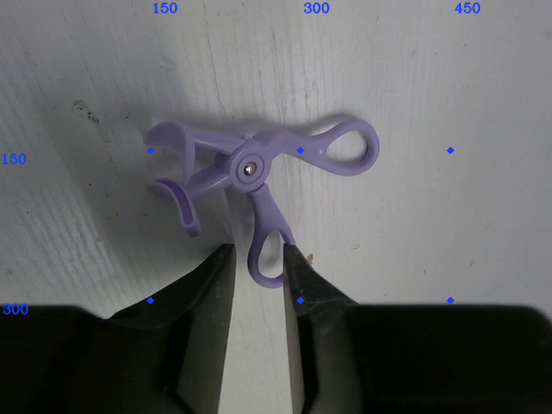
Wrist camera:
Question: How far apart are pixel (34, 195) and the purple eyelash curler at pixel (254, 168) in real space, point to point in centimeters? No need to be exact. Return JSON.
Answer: {"estimate_cm": 7}

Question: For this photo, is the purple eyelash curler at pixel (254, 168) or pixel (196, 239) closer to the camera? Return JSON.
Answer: {"estimate": "purple eyelash curler at pixel (254, 168)"}

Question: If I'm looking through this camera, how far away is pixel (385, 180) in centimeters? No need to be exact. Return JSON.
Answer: {"estimate_cm": 17}

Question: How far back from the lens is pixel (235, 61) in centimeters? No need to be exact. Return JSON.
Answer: {"estimate_cm": 11}

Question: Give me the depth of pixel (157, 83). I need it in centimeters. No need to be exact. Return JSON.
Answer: {"estimate_cm": 11}

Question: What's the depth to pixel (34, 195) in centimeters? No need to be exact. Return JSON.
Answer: {"estimate_cm": 11}

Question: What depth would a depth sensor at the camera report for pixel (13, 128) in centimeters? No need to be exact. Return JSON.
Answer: {"estimate_cm": 10}

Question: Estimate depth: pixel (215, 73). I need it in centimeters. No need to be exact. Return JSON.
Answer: {"estimate_cm": 11}

